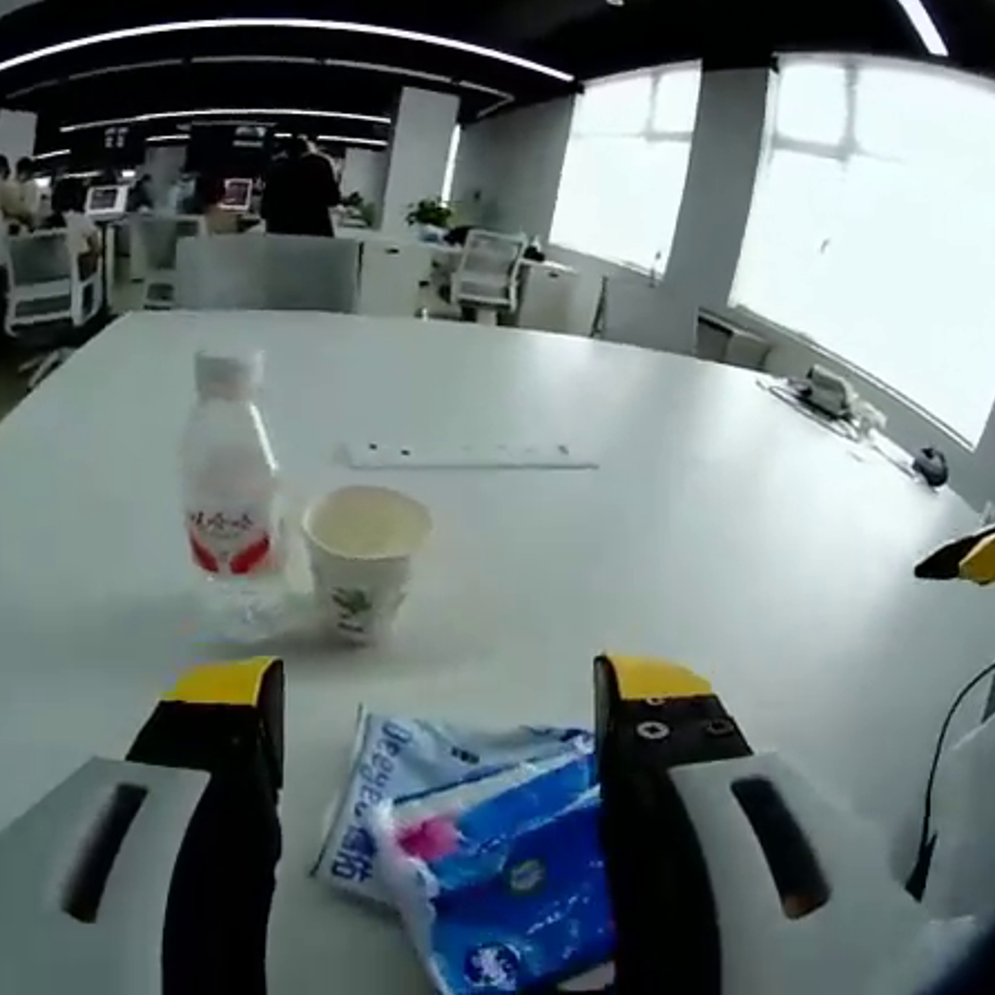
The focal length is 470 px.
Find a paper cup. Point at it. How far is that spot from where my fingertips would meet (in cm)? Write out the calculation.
Where the fingertips would meet: at (430, 636), depth ≈ 12.4 cm
Paper cup: at (364, 532), depth ≈ 28.0 cm
Forward = object depth - fingertip depth = 28.0 - 12.4 = 15.6 cm
Right of the fingertips ≈ -4.3 cm
Down from the fingertips ≈ -0.3 cm
Total distance = √(forward² + right² + down²) = √(15.6² + (-4.3)² + (-0.3)²) = 16.2 cm
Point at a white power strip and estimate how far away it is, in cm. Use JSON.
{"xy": [364, 453], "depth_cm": 47.3}
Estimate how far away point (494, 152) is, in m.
5.289
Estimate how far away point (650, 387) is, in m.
0.885
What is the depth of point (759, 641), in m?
0.310
